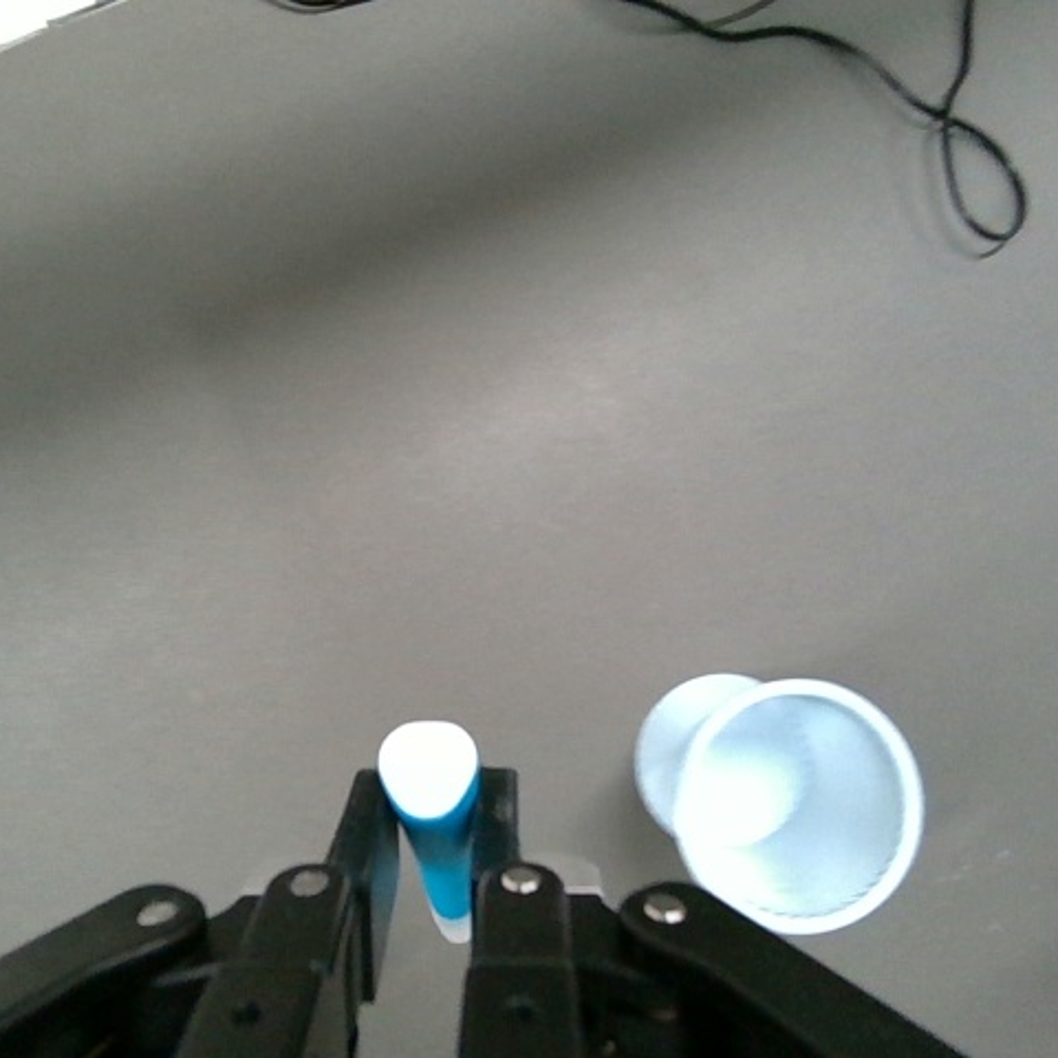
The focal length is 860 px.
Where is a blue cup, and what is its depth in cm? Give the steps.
Position in the image: (799, 805)
Opposite edges: (644, 804), (922, 804)
Size in the image = 922 - 644 = 278 px
True size: about 12.1 cm
Depth = focal length * true size / size in the image = 860 * 12.1 / 278 = 37.4 cm
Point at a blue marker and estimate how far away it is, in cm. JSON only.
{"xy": [428, 805], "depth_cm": 13.8}
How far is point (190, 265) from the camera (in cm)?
42.3
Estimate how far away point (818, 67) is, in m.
0.44
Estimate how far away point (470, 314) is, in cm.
42.4
